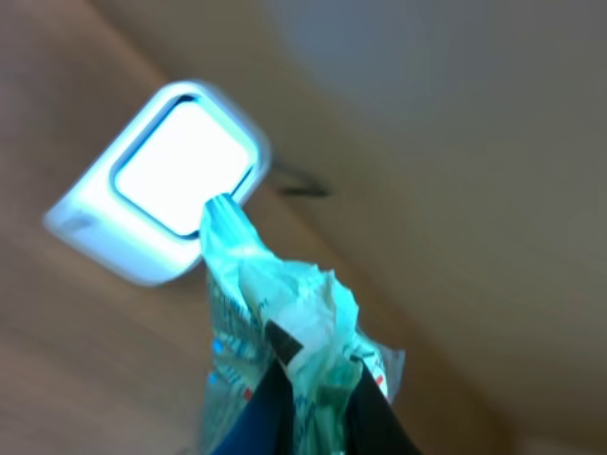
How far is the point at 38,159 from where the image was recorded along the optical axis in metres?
0.290

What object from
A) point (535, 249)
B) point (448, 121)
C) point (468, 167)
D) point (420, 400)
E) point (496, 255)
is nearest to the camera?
point (448, 121)

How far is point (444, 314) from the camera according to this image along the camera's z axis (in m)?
0.511

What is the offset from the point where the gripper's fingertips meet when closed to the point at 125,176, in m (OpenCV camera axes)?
(-0.115, -0.067, 0.167)

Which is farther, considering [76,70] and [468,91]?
[76,70]

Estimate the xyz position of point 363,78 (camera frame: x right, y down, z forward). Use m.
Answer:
(0.044, -0.107, 0.294)

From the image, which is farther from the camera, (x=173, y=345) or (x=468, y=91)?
(x=173, y=345)

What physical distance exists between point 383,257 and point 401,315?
11.6 centimetres

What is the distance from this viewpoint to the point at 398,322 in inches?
21.08

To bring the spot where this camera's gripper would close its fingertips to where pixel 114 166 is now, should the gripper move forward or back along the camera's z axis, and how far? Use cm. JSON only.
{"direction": "forward", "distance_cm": 16.4}

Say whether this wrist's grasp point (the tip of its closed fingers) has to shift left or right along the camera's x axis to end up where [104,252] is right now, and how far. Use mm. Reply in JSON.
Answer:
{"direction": "left", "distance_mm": 145}

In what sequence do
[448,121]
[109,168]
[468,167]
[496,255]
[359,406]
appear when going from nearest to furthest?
1. [359,406]
2. [109,168]
3. [448,121]
4. [468,167]
5. [496,255]

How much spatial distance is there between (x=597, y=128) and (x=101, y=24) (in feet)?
1.212

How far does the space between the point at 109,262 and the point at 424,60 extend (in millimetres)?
264

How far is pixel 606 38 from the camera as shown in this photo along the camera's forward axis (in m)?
0.206

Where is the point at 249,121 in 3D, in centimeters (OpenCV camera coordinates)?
(-4.9, -9.8, 38.1)

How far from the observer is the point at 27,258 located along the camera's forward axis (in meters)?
0.277

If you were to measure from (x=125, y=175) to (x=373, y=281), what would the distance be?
0.334m

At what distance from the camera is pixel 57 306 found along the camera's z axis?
0.284m

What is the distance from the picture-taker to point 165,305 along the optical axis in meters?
0.333

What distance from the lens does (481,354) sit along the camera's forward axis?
55.6 cm

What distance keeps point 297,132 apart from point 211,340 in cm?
19.7

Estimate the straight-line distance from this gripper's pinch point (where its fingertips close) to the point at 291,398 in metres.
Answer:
0.022

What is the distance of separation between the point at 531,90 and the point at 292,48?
6.49 inches

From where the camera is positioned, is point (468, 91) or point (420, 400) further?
point (420, 400)

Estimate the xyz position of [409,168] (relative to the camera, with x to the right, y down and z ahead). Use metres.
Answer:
(0.090, -0.050, 0.343)

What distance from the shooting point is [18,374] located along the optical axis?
0.265 m
